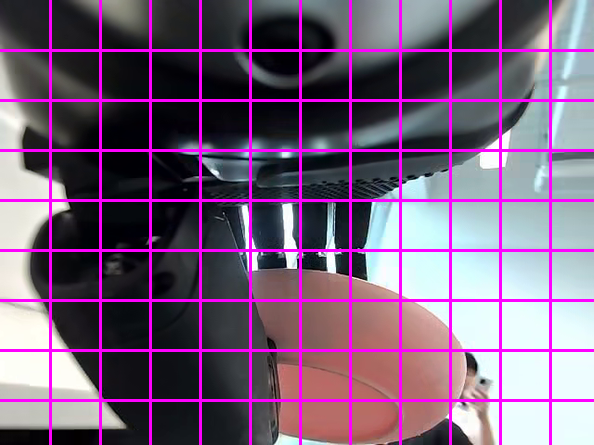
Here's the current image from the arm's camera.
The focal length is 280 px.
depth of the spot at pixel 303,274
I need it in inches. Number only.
4.4
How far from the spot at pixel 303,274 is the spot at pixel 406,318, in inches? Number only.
1.9
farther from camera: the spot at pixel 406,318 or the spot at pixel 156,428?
spot at pixel 406,318
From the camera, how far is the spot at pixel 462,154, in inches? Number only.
2.4
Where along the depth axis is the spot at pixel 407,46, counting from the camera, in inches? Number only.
1.9
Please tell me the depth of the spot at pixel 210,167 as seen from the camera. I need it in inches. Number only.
2.5
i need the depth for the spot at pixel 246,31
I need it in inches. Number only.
1.8
